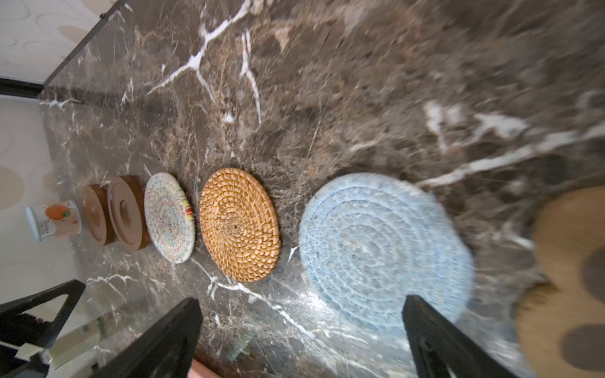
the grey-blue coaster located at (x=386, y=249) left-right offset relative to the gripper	right: 5.4 centimetres
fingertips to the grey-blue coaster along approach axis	4.0 centimetres
